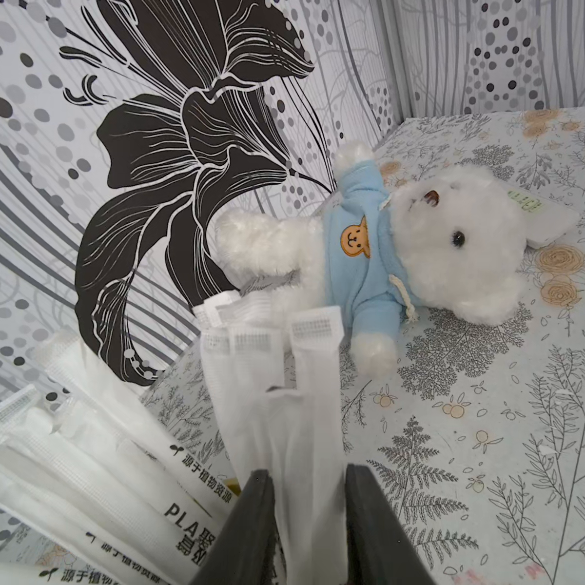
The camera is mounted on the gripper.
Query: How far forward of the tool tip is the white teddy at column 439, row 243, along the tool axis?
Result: 0.198 m
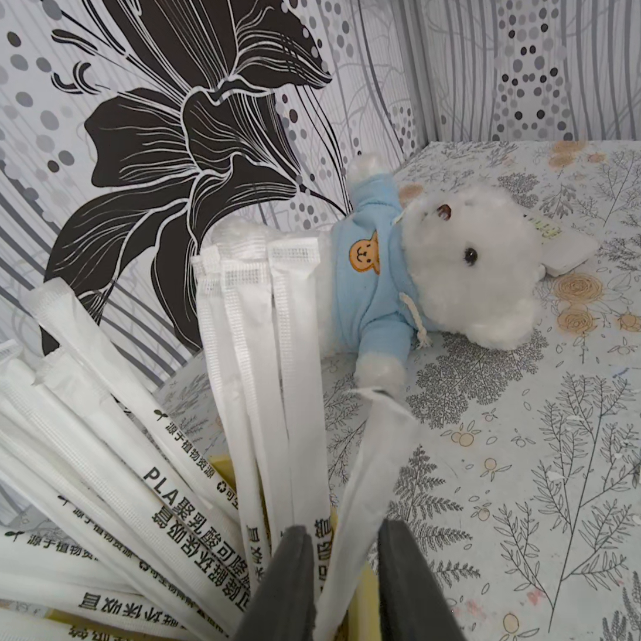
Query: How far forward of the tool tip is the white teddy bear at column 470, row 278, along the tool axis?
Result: 0.228 m
